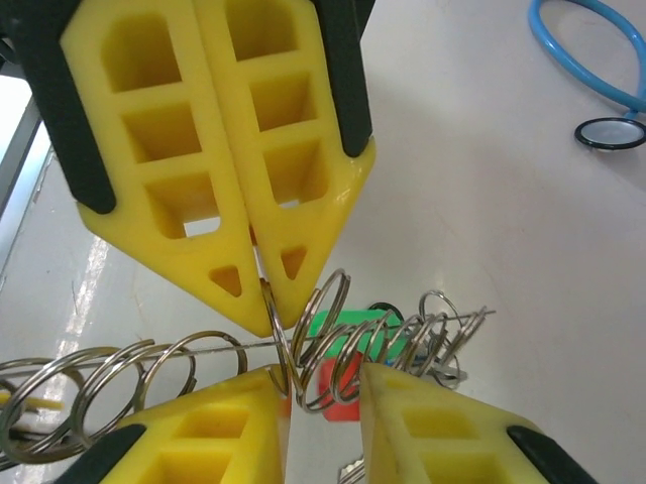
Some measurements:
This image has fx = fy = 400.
(1) please estimate depth for the blue stethoscope @ (x=604, y=133)
Measure in inches. A rough figure will do. Answer in JSON.
Solution: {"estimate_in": 12}
(2) what in-plane offset gets the end effector aligned with the blue stethoscope @ (x=604, y=133) in the wrist cam view
Measure in inches. A rough figure will do. Answer in JSON. Count right and down as positive.
Solution: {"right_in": 8, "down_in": -1}
